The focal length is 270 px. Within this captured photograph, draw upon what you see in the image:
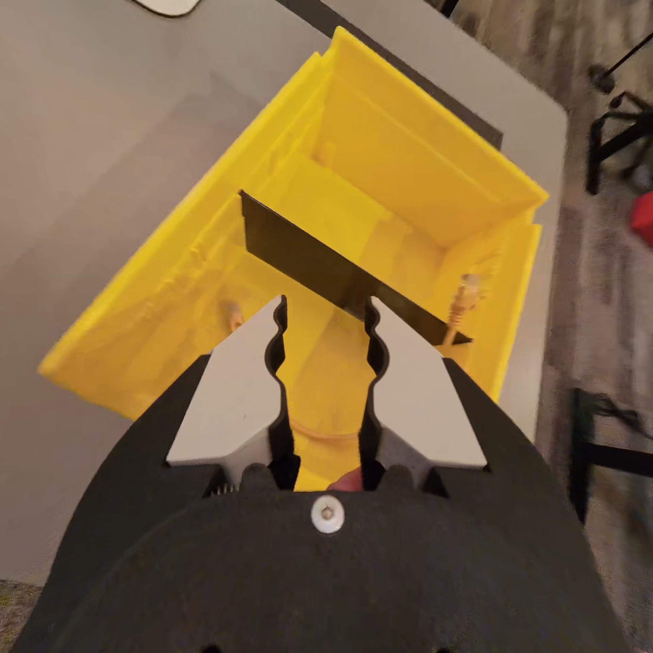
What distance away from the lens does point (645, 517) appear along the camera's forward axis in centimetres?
128.7

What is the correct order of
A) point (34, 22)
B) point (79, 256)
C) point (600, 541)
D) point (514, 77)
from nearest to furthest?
point (79, 256) < point (34, 22) < point (514, 77) < point (600, 541)

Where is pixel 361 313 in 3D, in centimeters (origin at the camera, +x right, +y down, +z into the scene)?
(3.2, -1.2, 25.6)

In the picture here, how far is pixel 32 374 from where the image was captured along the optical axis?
0.19 m

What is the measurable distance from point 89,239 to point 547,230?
0.53 m

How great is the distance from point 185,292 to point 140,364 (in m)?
0.05

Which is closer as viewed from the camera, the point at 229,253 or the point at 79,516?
the point at 79,516

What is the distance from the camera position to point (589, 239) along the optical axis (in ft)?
5.16

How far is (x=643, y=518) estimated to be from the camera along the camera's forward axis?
128.1cm

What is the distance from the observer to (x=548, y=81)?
1.78 meters

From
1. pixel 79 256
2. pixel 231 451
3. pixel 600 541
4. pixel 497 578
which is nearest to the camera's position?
pixel 497 578

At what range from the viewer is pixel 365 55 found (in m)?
0.19

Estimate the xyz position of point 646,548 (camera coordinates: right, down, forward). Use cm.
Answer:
(145.9, 101.5, 125.1)

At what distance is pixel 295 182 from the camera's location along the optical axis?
0.28m

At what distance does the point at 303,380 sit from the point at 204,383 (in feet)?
0.53

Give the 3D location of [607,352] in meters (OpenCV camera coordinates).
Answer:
(1.465, 0.134, 1.428)

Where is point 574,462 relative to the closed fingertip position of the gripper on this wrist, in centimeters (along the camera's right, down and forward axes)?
(109.6, 61.5, 106.0)

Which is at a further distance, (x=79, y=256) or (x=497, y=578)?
(x=79, y=256)

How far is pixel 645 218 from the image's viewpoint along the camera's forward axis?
66.65 inches

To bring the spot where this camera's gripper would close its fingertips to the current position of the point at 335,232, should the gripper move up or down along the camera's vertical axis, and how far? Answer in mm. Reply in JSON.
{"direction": "up", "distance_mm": 81}

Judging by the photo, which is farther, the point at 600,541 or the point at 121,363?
the point at 600,541

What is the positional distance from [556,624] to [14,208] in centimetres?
33.8

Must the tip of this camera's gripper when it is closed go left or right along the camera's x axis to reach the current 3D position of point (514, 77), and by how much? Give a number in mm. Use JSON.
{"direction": "right", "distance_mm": 299}

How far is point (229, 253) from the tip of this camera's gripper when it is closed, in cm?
10.7

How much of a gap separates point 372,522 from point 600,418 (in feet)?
6.13

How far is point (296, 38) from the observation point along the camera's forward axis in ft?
1.05
